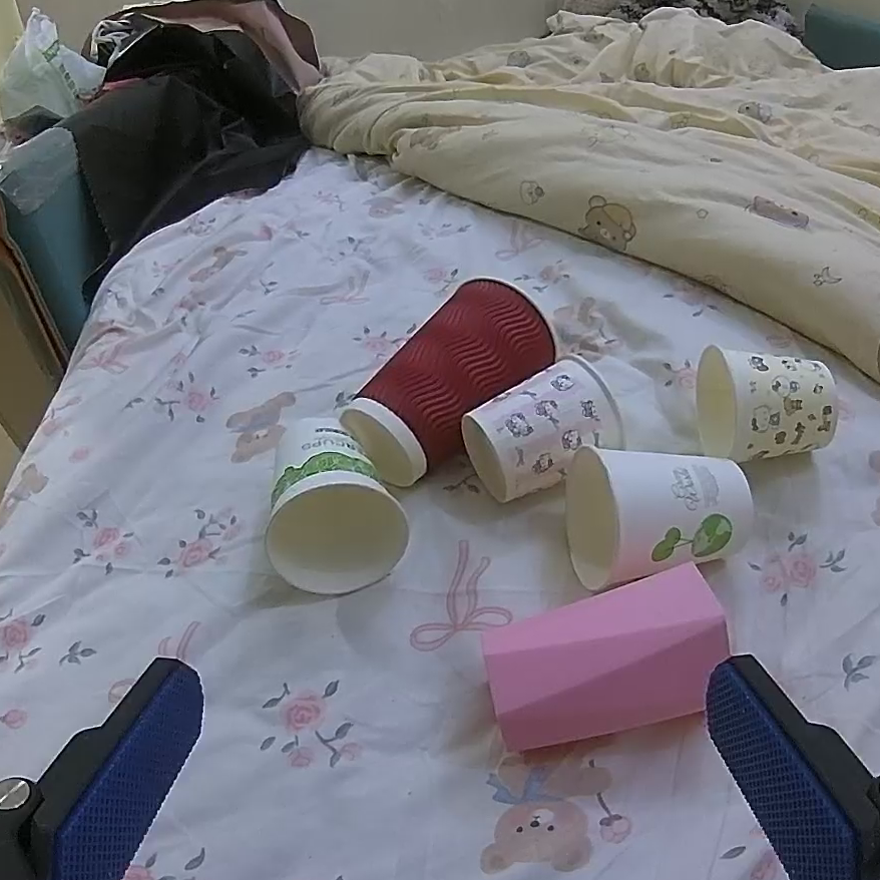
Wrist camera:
[request] Printed on a clear overhead transparency and flipped over, which side of the green globe seen at [654, 518] would the green-banded white cup seen at [334, 508] show up on, left or right? Format: JSON
[reply] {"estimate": "right"}
[request] Under the convention that brightness falls off with distance from the lens in a depth image, which object shows up more dimly, the red ribbed cup seen at [454, 393] or the pink faceted cup seen at [604, 669]? Format: JSON
[reply] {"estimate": "the red ribbed cup"}
[request] First claim: the red ribbed cup seen at [454, 393] is closer to the camera than the pink faceted cup seen at [604, 669]. Second claim: the pink faceted cup seen at [604, 669] is closer to the camera than the red ribbed cup seen at [454, 393]. Which should be rejected, the first claim or the second claim? Format: JSON
[reply] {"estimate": "the first claim"}
[request] Would moving the gripper leftward in the image take it from the green-banded white cup seen at [334, 508] toward the green globe seen at [654, 518]? Format: JSON
[reply] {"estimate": "no"}
[request] Scanning the image column by column from left to right, which do you reach first, the red ribbed cup seen at [454, 393] or the pink faceted cup seen at [604, 669]? Format: JSON
[reply] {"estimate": "the red ribbed cup"}
[request] To crop away whatever lies beyond the red ribbed cup seen at [454, 393], on the side opposite the pink faceted cup seen at [604, 669], which edge of the image would you trim, right or left? Format: JSON
[reply] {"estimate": "left"}
